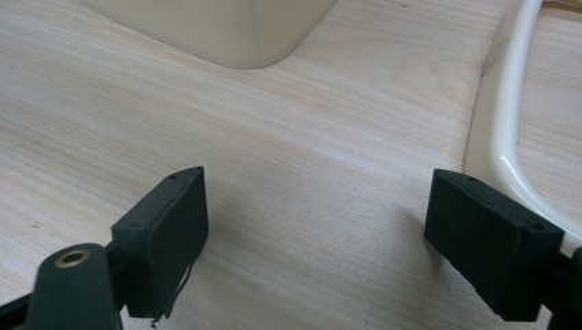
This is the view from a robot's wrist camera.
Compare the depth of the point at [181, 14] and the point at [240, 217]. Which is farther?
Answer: Probably the point at [181, 14].
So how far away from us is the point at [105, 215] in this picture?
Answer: The depth is 106 mm.
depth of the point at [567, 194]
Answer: It's about 110 mm away.
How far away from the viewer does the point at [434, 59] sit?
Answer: Around 146 mm.
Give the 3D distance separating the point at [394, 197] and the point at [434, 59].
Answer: Roughly 80 mm.
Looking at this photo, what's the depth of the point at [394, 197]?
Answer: About 110 mm.
